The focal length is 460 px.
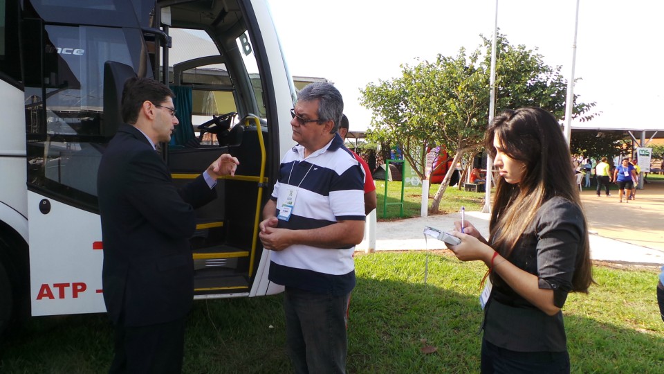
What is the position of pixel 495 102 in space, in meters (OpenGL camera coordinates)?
(3.61, 1.85, -10.16)

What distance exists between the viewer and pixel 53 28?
2.90 metres

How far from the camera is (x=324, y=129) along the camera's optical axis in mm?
2186

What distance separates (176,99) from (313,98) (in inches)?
125

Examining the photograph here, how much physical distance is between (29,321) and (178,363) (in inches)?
101

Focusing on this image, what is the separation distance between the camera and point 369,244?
6891mm

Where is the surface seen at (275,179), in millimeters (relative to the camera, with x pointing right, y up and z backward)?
(-416, 54, -3396)

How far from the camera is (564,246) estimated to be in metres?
1.55

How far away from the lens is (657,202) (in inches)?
602

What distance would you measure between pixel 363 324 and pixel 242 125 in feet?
7.30

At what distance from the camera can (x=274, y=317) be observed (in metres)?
4.30

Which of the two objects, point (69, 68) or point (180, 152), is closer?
point (69, 68)

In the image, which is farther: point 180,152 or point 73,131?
point 180,152

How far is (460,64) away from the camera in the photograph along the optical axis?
10.4 metres

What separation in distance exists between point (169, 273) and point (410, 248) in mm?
5707

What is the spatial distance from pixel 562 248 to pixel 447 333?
2679mm

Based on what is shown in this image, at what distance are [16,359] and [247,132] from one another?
245cm

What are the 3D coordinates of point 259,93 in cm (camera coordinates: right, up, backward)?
(-73, 94, -464)

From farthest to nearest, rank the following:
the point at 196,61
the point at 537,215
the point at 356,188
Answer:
the point at 196,61 → the point at 356,188 → the point at 537,215

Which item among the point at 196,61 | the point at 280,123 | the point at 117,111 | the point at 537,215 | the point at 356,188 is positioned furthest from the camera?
the point at 196,61

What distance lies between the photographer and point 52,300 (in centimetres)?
293

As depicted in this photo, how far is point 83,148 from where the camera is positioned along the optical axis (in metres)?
3.01

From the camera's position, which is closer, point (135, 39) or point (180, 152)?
point (135, 39)
